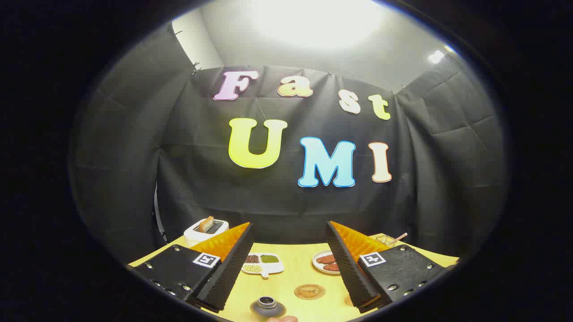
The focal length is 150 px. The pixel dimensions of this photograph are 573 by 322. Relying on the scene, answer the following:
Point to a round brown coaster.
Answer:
[309, 291]

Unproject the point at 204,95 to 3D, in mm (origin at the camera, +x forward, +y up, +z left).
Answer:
(759, 555, 594)

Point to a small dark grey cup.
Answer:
(267,306)

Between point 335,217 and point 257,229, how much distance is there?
417mm

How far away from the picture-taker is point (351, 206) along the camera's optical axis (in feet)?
2.447

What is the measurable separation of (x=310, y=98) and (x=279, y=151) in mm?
458

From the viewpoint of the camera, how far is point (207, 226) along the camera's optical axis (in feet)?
1.377

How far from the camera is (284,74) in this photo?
34.17 inches

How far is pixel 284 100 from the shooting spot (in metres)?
0.818

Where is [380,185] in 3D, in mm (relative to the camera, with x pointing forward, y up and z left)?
(790, -136, -557)

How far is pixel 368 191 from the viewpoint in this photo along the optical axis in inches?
30.42

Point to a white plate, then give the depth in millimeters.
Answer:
[326,262], 418 millimeters

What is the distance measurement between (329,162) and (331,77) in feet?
2.603

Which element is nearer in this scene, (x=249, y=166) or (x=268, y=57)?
(x=249, y=166)

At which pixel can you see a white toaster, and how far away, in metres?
[206,230], 0.403 metres

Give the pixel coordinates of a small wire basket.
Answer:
(388, 239)

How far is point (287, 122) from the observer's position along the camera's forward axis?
0.789 meters

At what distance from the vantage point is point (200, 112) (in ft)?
2.418

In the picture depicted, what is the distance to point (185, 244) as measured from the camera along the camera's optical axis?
44.7cm

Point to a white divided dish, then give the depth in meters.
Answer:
(263, 264), 0.416 meters

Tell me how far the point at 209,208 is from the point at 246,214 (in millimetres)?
211

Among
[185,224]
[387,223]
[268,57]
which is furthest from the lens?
[268,57]

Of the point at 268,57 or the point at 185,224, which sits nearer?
the point at 185,224
